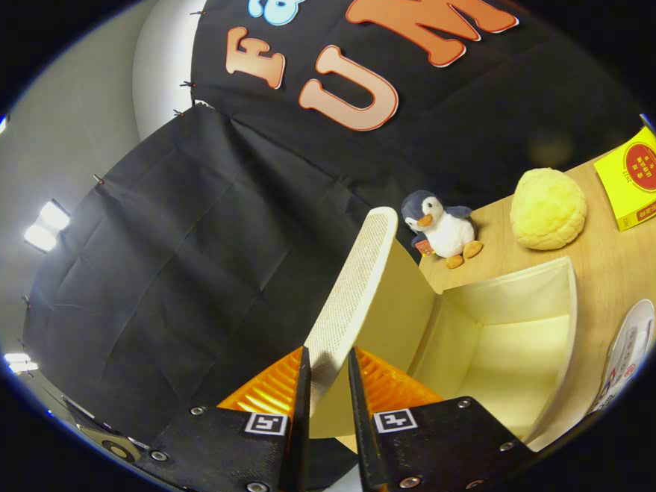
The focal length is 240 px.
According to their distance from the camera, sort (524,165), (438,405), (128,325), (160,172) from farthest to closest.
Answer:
(160,172) > (128,325) > (524,165) > (438,405)

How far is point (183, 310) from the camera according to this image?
72.2 cm

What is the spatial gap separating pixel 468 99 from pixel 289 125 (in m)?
0.672

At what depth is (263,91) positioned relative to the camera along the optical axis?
0.723 meters

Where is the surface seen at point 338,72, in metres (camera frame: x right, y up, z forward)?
(0.032, 0.566, 0.527)

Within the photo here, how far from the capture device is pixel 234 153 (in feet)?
3.012

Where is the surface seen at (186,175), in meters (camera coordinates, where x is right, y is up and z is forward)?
(-0.576, 0.336, 0.846)

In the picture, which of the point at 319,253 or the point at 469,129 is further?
the point at 319,253

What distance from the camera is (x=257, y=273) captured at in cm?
85.2

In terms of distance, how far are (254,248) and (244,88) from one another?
2.455ft

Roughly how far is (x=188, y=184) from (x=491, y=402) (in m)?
1.146

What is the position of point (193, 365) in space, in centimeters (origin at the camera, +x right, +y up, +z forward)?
(-47.7, -48.7, 67.6)

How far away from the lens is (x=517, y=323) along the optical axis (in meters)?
0.284

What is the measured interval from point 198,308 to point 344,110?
0.902 m

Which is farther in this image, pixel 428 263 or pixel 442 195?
pixel 442 195

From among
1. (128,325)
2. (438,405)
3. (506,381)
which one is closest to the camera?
(438,405)

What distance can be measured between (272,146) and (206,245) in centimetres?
54.5

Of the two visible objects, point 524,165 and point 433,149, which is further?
point 433,149

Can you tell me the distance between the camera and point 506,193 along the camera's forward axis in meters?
0.611

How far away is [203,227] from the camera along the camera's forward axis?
826 mm

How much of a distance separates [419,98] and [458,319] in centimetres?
60.6

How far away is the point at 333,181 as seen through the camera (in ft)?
3.245

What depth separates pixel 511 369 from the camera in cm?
23.2
